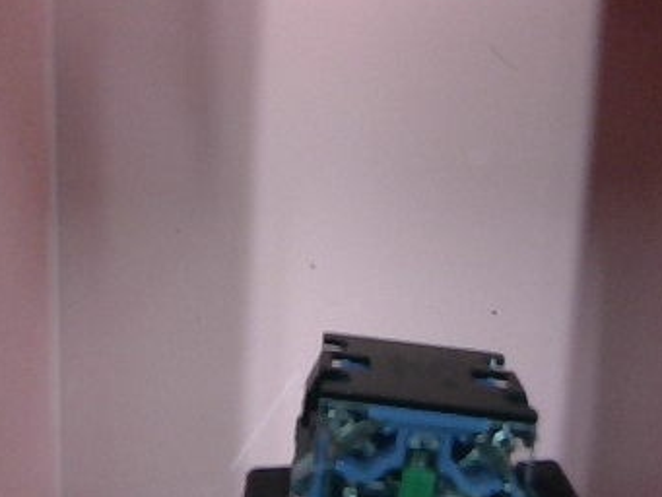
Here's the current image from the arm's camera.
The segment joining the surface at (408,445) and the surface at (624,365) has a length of 16.4 cm.
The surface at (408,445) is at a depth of 13.5 cm.
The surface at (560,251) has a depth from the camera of 26.9 cm.
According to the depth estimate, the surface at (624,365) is 27.8 cm from the camera.
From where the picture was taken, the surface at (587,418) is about 28.2 cm away.
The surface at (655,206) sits 26.6 cm from the camera.
